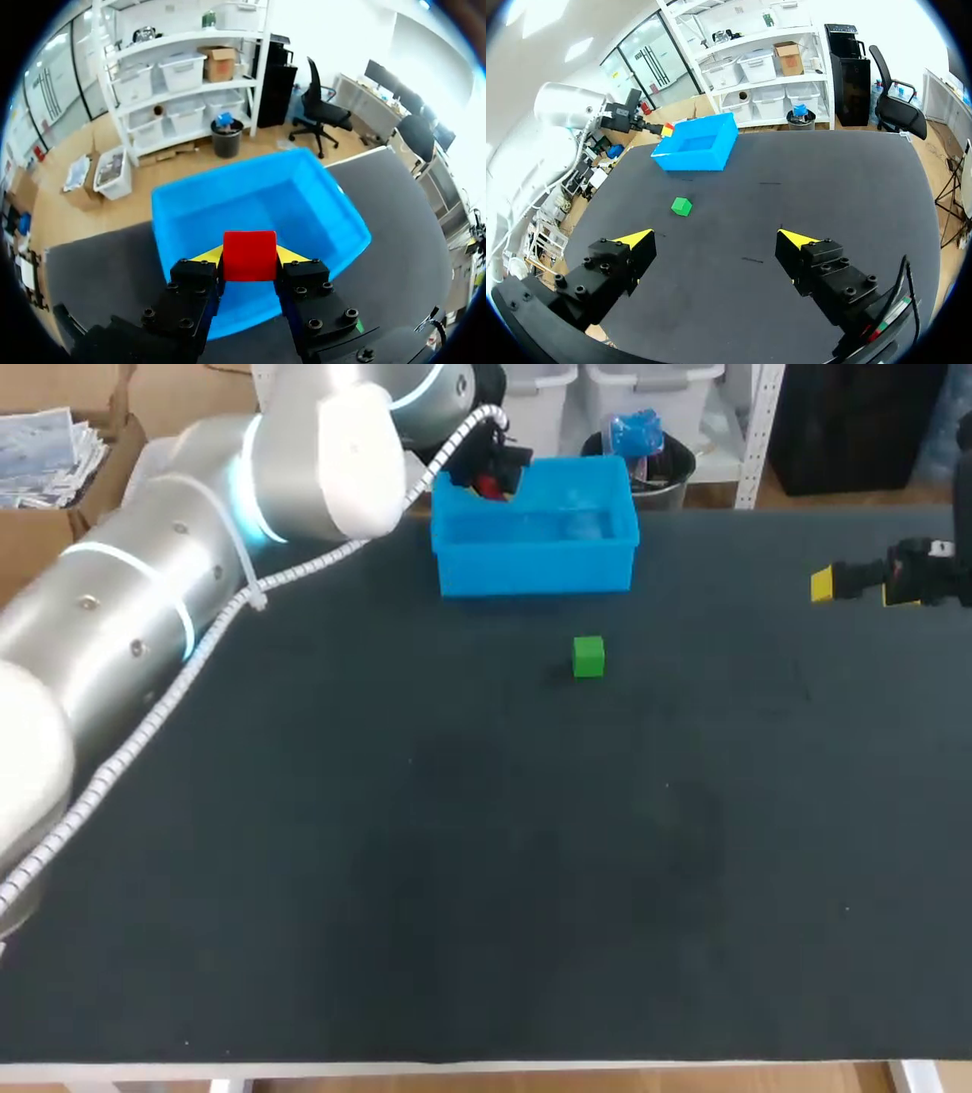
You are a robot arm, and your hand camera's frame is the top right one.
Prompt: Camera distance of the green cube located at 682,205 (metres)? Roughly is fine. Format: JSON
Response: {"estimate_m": 0.35}

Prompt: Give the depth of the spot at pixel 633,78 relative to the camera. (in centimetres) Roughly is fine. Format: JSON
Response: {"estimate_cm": 314}

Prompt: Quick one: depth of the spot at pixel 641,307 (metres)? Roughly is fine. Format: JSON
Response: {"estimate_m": 0.24}

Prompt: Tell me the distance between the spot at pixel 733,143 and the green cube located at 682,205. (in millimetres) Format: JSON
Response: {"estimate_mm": 225}

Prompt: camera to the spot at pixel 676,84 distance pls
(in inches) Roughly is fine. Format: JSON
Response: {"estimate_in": 127}

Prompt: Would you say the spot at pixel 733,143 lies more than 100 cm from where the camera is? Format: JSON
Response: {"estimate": false}

